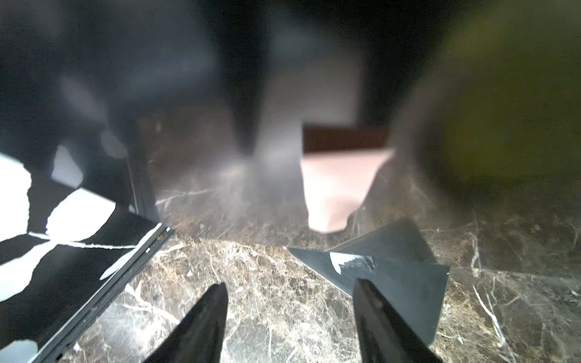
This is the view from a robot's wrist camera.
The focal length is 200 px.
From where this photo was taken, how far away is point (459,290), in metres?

0.342 m

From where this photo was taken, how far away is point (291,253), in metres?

0.343 m

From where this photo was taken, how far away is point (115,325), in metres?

0.297 m

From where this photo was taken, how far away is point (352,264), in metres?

0.338 m

